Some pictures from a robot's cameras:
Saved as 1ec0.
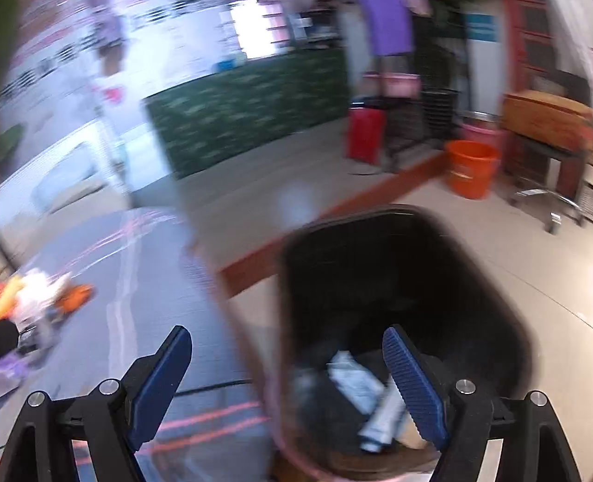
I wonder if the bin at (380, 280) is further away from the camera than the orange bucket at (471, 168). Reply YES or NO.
NO
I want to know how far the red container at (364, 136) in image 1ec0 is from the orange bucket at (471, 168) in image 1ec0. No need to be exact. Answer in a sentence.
As the crow flies, the red container at (364, 136) in image 1ec0 to the orange bucket at (471, 168) in image 1ec0 is 0.6 m.
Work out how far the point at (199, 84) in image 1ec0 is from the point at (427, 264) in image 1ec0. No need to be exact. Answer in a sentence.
The vector from the point at (199, 84) in image 1ec0 to the point at (427, 264) in image 1ec0 has a length of 2.2 m.
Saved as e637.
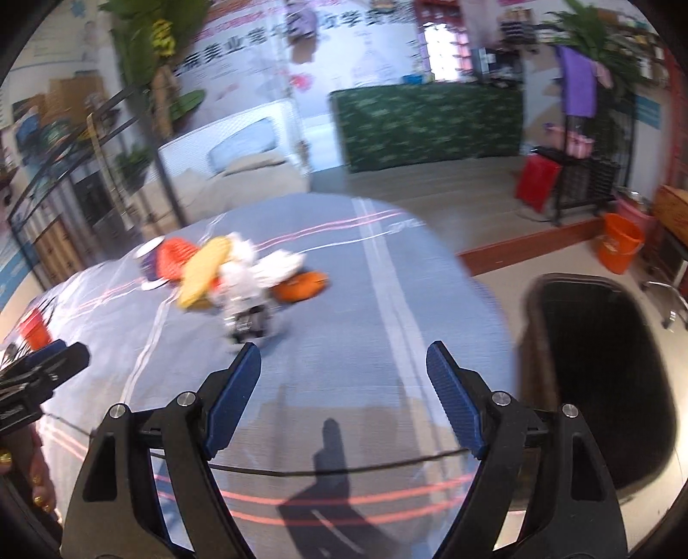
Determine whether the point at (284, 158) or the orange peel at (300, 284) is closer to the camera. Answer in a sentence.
Of the point at (284, 158) and the orange peel at (300, 284), the shallower in depth is the orange peel at (300, 284).
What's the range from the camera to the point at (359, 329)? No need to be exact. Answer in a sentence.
The point at (359, 329) lies at roughly 0.2 m from the camera.
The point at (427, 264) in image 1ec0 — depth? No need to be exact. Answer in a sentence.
The distance from the camera to the point at (427, 264) in image 1ec0 is 0.3 m.
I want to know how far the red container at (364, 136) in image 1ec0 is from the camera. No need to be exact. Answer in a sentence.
The distance between the camera and the red container at (364, 136) in image 1ec0 comes out to 1.5 m.
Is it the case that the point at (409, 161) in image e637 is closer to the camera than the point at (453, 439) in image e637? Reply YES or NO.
NO
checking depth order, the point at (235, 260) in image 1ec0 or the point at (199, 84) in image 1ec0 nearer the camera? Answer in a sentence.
In the comparison between the point at (235, 260) in image 1ec0 and the point at (199, 84) in image 1ec0, the closer to the camera is the point at (235, 260) in image 1ec0.
